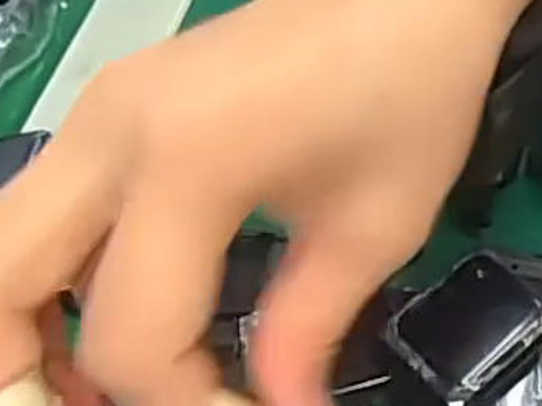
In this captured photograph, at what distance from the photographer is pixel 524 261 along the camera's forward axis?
0.28 metres

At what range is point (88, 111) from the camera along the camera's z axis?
17.1 centimetres

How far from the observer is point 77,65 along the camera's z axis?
365 mm

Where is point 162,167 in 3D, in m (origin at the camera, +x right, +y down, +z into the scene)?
(-0.018, -0.006, 0.155)

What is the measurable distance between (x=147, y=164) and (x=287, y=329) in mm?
51

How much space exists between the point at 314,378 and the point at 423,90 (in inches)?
2.58

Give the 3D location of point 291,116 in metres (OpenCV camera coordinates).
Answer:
(0.004, -0.016, 0.162)

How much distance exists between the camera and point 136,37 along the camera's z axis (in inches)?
14.67

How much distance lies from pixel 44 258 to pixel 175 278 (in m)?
0.03

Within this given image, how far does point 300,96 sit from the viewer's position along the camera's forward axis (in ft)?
0.54

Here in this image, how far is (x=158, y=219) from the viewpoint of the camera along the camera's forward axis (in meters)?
0.15

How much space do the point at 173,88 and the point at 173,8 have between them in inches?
8.95

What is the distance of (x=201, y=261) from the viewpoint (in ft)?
0.52

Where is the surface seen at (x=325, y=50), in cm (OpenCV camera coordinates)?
(1.1, -3.0, 16.9)

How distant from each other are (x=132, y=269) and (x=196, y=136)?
0.03 metres

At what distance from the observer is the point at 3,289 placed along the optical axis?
168 millimetres

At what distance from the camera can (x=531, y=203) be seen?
292 millimetres
